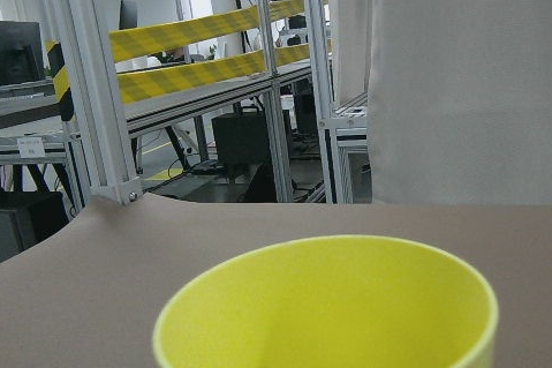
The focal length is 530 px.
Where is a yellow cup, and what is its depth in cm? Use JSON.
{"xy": [324, 333], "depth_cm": 16.4}
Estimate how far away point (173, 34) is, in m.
1.733
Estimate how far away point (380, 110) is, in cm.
102.1
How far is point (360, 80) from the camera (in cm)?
128.3
